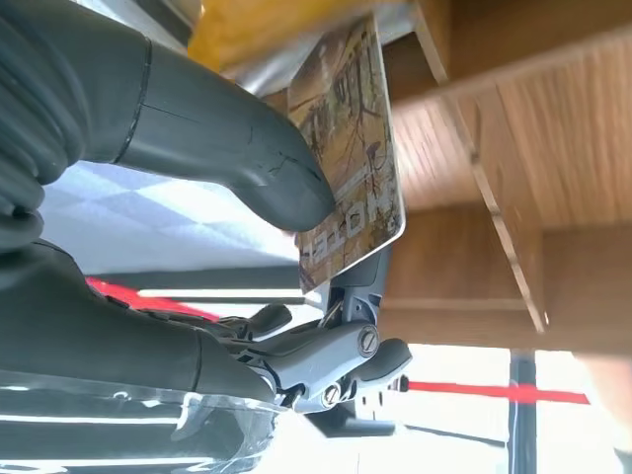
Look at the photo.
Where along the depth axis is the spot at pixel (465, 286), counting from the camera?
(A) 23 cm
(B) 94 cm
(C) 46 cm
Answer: (A) 23 cm
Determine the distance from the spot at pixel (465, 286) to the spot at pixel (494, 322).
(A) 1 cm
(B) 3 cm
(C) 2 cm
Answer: (B) 3 cm
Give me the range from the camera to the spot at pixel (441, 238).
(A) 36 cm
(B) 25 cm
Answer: (B) 25 cm
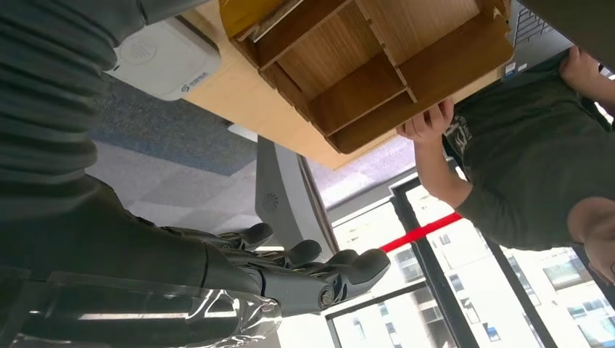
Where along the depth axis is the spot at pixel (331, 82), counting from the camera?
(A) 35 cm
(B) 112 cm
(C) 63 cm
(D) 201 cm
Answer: (A) 35 cm
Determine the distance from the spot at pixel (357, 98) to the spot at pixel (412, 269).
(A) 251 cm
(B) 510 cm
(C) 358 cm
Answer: (C) 358 cm
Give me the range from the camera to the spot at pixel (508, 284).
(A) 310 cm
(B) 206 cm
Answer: (A) 310 cm
